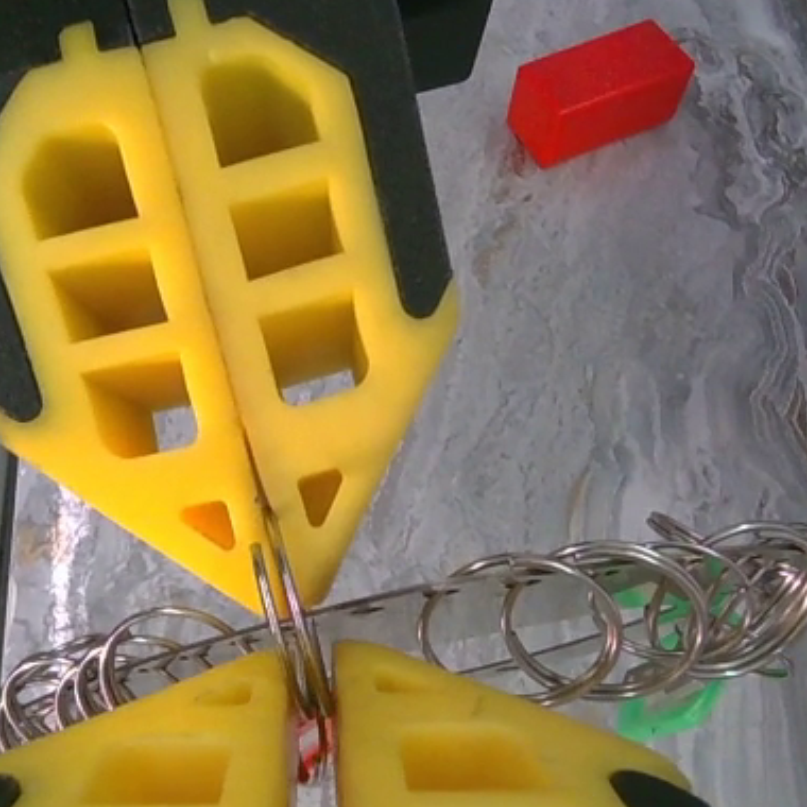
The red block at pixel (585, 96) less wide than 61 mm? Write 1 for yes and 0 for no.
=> 1
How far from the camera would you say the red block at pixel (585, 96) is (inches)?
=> About 11.9 in.
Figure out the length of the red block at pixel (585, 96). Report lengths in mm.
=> About 68 mm.
